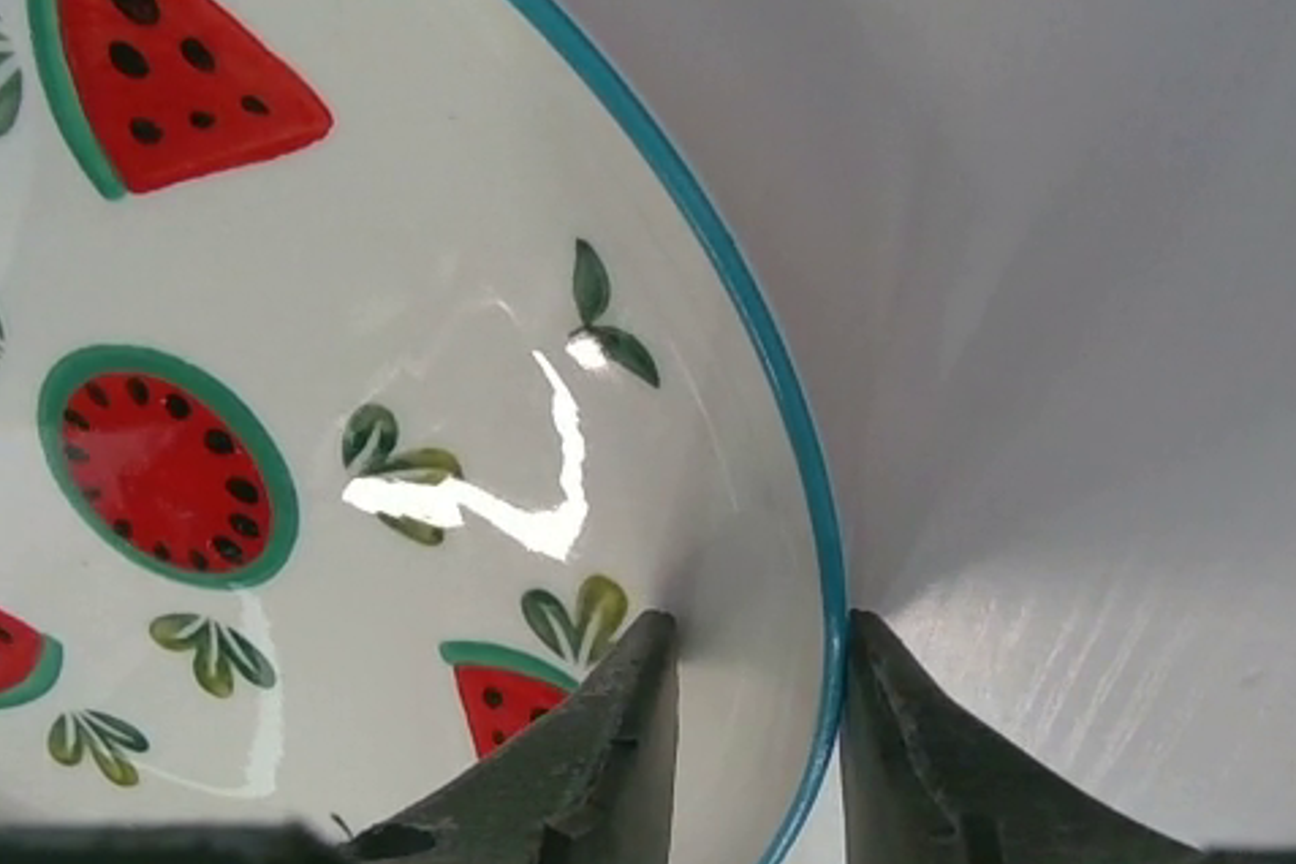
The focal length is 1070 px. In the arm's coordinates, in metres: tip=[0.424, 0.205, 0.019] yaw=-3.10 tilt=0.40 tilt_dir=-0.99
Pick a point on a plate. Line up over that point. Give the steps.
Plate: pixel (167, 455)
Spot straight below the gripper: (758, 627)
Offset right in the image ≈ -0.087 m
Offset up in the image ≈ 0.019 m
Image right, in the arm's axes = (cos(yaw), sin(yaw)) = (cos(-3.10), sin(-3.10)) = (-0.999, -0.042)
Image up, in the arm's axes = (-sin(yaw), cos(yaw)) = (0.042, -0.999)
Move = offset right * image right + offset up * image up = -0.087 * (-0.999, -0.042) + 0.019 * (0.042, -0.999) = (0.088, -0.015) m
New position = tip + move = (0.424, 0.205) + (0.088, -0.015) = (0.512, 0.190) m
Distance to move = sqrt(0.088^2 + (-0.015)^2) = 0.089 m
Lined up already (within 0.02 m)? 0.089 >= 0.02, so no
